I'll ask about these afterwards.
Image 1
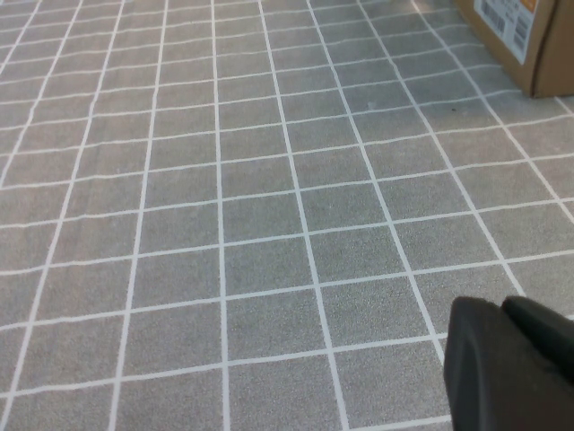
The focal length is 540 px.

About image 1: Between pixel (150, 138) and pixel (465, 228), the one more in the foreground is pixel (465, 228).
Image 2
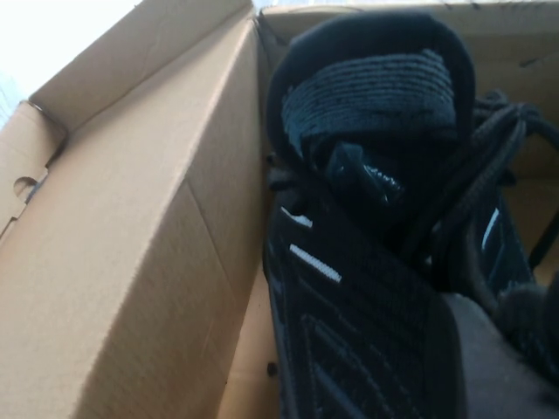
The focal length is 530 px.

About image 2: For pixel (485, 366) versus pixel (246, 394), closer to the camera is pixel (485, 366).
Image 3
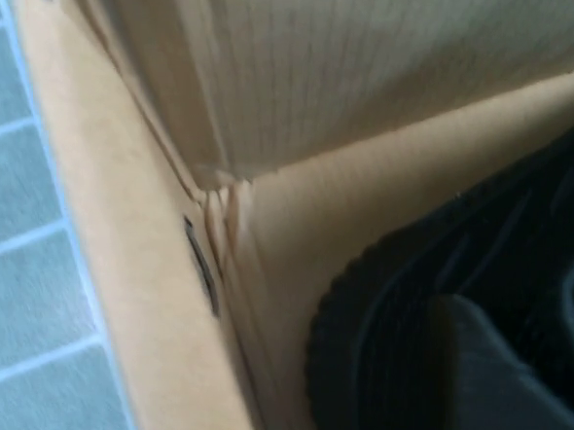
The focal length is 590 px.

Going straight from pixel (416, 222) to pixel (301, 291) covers 4.3 cm.
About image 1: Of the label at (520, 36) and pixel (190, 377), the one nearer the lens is pixel (190, 377).
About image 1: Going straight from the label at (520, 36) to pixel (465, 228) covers 17.5 cm.
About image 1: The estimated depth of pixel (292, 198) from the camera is 32.9 cm.
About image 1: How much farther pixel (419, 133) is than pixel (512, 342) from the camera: 27.7 cm.
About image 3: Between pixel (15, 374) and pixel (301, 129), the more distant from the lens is pixel (15, 374).
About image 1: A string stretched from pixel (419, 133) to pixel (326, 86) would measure 9.2 cm.
